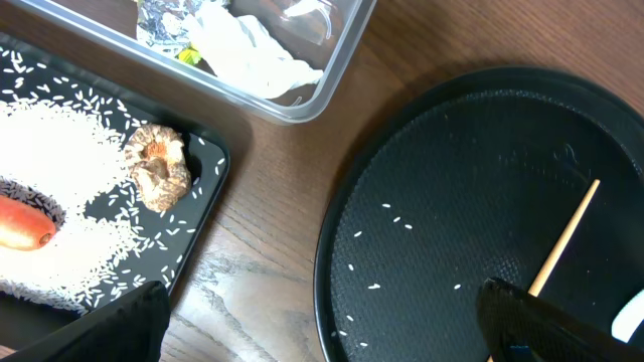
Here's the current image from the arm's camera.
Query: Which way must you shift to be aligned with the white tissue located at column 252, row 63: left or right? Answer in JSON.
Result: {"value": "left"}
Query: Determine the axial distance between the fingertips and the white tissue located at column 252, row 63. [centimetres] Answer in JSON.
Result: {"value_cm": 18.7}
